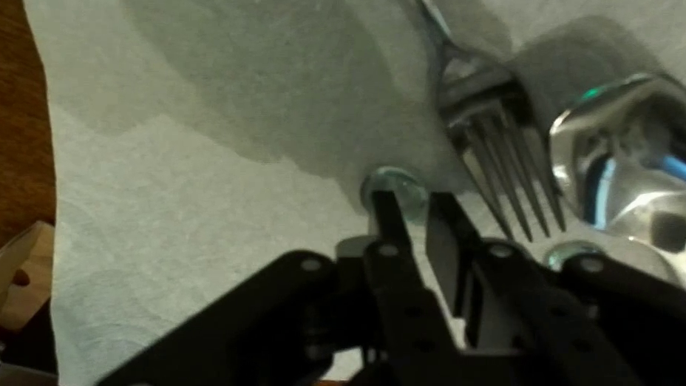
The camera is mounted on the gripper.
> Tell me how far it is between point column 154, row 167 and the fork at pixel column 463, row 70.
The distance of point column 154, row 167 from the fork at pixel column 463, row 70 is about 11 cm.
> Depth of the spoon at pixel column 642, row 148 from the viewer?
The scene depth at the spoon at pixel column 642, row 148 is 14 cm.
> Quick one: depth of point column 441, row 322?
In camera coordinates, point column 441, row 322 has a depth of 10 cm.
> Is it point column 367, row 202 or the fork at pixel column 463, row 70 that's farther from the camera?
Between point column 367, row 202 and the fork at pixel column 463, row 70, the one lying at greater depth is point column 367, row 202.
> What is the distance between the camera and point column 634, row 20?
Point column 634, row 20 is at a depth of 14 cm.
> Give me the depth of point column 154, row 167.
Point column 154, row 167 lies at roughly 19 cm from the camera.
